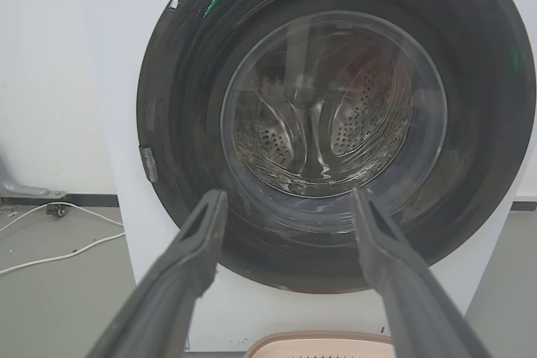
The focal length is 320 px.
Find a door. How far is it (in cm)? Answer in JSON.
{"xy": [483, 116], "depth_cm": 39.5}
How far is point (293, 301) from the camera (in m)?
0.564
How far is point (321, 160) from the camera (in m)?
0.506
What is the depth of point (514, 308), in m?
0.795
